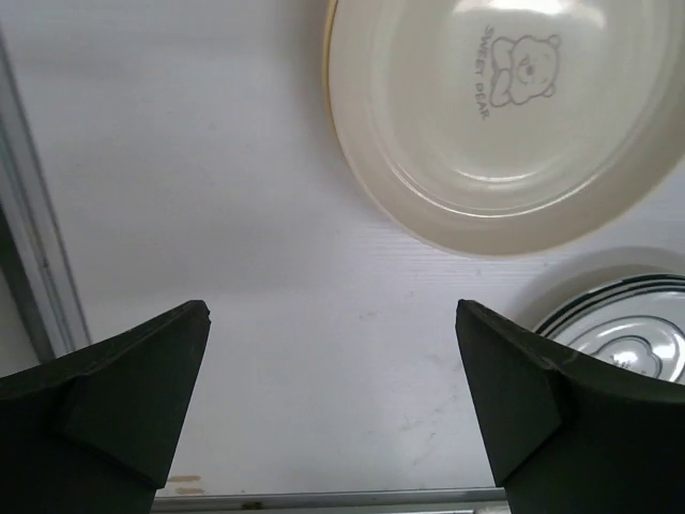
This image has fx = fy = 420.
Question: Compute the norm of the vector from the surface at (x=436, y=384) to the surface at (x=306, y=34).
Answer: They're about 27.5 cm apart.

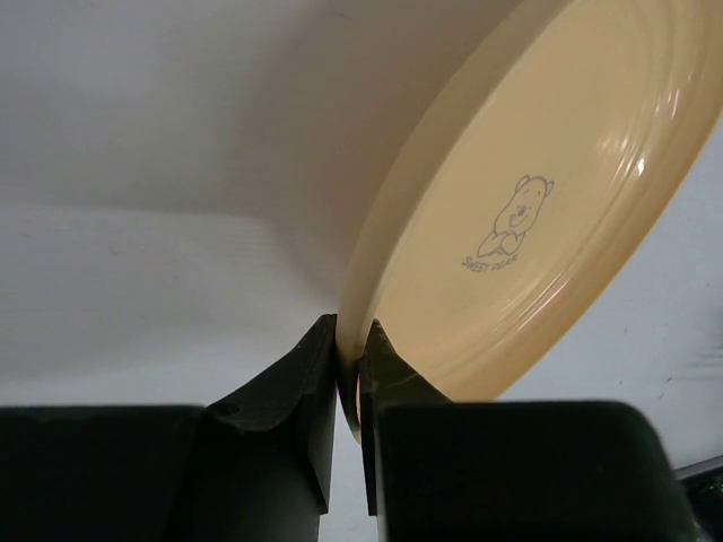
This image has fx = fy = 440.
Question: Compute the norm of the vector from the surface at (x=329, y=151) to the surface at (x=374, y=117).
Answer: They're about 1.9 cm apart.

